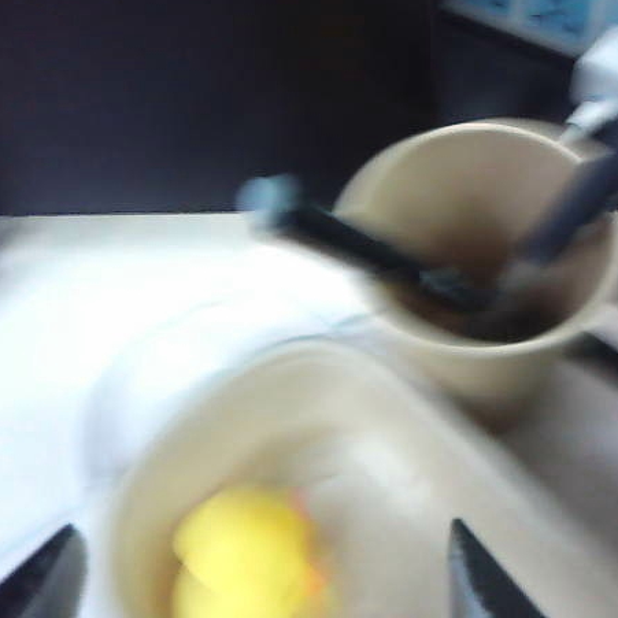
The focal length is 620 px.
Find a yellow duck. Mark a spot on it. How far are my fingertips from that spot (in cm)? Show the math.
Where the fingertips would meet: pixel (270, 529), depth: about 9.6 cm
Yellow duck: pixel (243, 546), depth: about 17.9 cm
Forward = object depth - fingertip depth = 17.9 - 9.6 = 8.3 cm
Right of the fingertips: about -1.6 cm
Down from the fingertips: about 3.7 cm
Distance = sqrt(forward^2 + right^2 + down^2) = sqrt(8.3^2 + (-1.6)^2 + 3.7^2) = 9.2 cm
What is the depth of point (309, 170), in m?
0.217
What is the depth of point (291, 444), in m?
0.224
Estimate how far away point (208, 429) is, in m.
0.206
